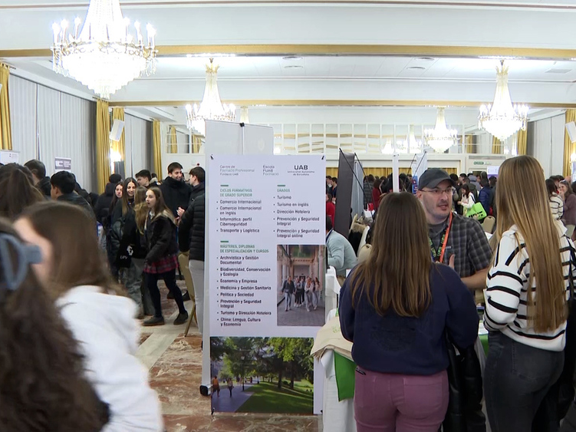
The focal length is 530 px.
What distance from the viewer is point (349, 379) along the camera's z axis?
8.21ft

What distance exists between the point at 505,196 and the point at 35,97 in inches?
447

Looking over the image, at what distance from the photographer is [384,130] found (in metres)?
18.0

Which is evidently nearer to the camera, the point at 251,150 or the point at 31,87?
the point at 251,150

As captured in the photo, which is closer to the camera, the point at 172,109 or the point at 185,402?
the point at 185,402

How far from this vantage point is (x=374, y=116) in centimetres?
1772

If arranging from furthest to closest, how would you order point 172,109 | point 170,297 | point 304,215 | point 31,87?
point 172,109, point 31,87, point 170,297, point 304,215

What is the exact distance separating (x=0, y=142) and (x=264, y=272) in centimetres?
786

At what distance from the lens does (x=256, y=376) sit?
3.60 m

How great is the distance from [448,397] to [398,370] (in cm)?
27

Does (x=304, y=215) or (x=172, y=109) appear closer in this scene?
(x=304, y=215)

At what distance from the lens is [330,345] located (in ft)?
8.12

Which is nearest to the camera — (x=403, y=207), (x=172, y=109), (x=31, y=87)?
(x=403, y=207)

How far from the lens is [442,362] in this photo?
81.4 inches

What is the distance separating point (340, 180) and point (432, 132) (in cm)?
1081

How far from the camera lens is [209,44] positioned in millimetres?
8193

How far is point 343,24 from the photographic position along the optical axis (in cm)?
805

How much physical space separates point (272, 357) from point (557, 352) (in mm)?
1954

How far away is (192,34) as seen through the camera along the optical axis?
8166 mm

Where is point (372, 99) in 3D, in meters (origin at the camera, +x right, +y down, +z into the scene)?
(2.16, -2.98, 13.55)

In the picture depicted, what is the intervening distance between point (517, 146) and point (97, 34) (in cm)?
1565

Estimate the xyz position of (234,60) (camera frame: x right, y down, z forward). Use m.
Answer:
(-1.10, -3.20, 11.03)

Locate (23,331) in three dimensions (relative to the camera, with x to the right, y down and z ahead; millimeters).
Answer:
(-396, 174, 820)
